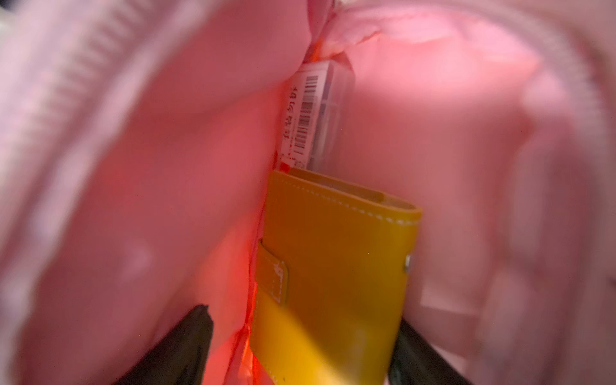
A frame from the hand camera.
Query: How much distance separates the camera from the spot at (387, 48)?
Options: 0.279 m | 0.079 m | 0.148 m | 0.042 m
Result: 0.079 m
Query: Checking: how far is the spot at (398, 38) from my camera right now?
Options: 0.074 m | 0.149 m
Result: 0.074 m
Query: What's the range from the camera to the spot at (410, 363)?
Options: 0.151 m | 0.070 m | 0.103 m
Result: 0.070 m
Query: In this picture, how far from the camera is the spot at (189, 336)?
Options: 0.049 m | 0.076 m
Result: 0.076 m
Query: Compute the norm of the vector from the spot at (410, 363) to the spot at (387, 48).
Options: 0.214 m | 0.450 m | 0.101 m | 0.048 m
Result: 0.101 m
